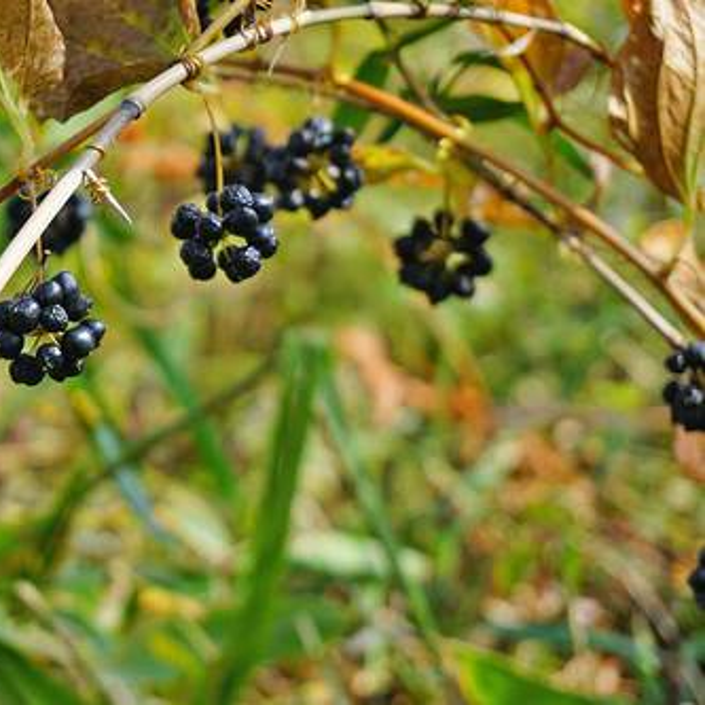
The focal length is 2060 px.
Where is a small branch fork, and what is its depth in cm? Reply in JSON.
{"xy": [498, 181], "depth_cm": 61.8}
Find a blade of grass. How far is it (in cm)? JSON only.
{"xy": [377, 517], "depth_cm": 83.2}
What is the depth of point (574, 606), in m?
0.931
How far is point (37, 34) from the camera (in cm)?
49.6
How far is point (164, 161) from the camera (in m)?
1.103
